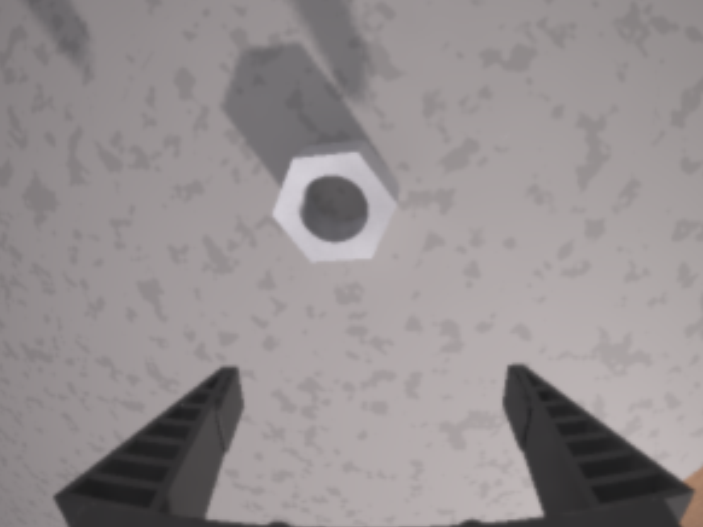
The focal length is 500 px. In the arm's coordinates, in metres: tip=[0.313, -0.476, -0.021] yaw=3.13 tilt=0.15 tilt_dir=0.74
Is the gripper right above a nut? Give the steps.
Nut: pixel (329, 230)
Where the gripper would land: (386, 302)
Gap right in the image ≈ -0.020 m
Gap up in the image ≈ 0.036 m
Image right, in the arm's axes = (cos(yaw), sin(yaw)) = (cos(3.13), sin(3.13)) = (-1.000, 0.012)
Image up, in the arm's axes = (-sin(yaw), cos(yaw)) = (-0.012, -1.000)
Move = gap right × image right + gap up × image up = -0.020 × (-1.000, 0.012) + 0.036 × (-0.012, -1.000) = (0.020, -0.036) m
Target = tip + move = (0.313, -0.476) + (0.020, -0.036) = (0.333, -0.512) m
Distance to move = √(0.020² + (-0.036)²) = 0.041 m
Lined up (within 0.02 m)? 0.041 ≥ 0.02, so no
